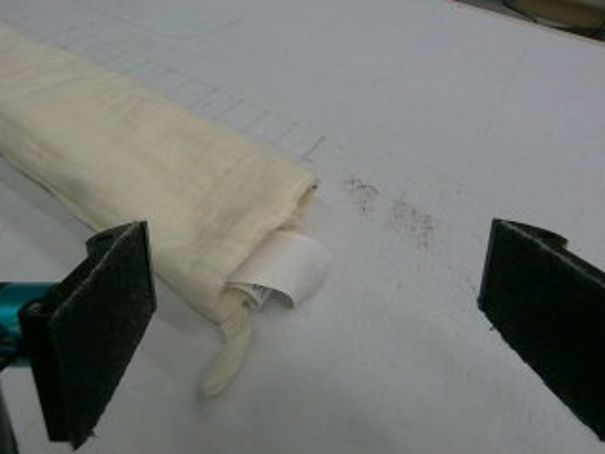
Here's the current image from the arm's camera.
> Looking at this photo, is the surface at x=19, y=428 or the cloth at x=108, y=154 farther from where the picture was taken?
the cloth at x=108, y=154
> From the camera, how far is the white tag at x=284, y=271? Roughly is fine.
about 15 cm
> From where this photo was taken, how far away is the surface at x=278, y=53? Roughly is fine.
about 29 cm
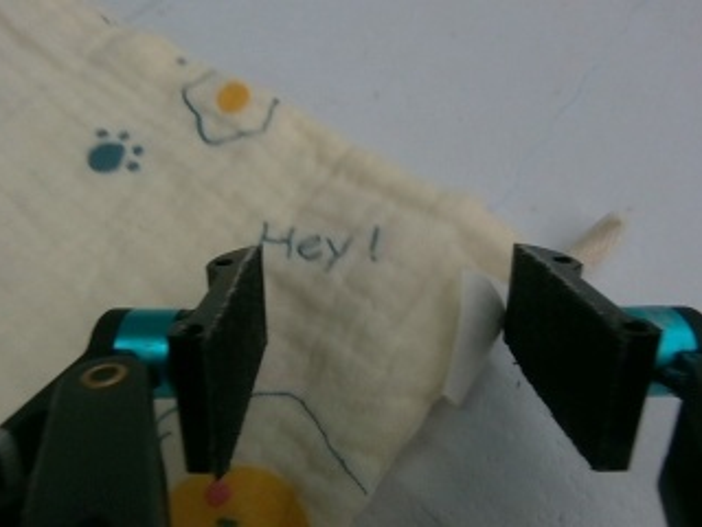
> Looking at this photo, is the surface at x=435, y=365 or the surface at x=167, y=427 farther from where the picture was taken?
the surface at x=435, y=365
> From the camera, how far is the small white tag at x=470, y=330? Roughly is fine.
about 10 cm
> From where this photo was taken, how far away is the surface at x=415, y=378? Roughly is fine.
about 11 cm
